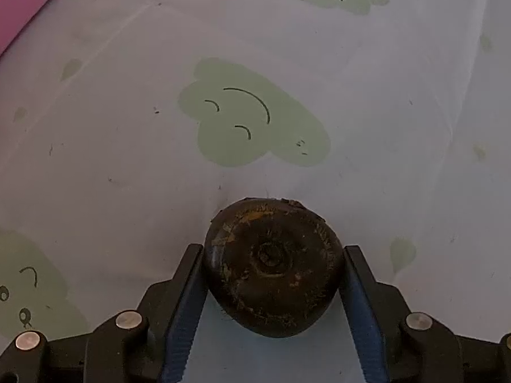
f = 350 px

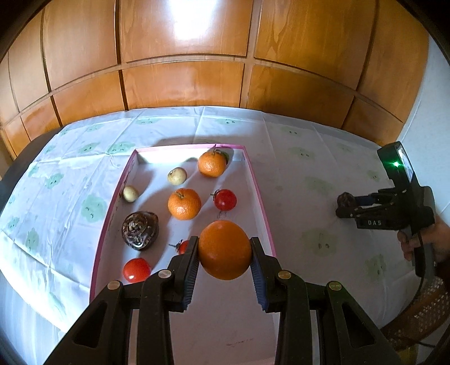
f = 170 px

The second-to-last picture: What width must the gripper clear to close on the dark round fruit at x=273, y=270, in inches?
1.8
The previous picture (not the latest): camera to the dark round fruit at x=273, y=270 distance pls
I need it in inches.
4.0
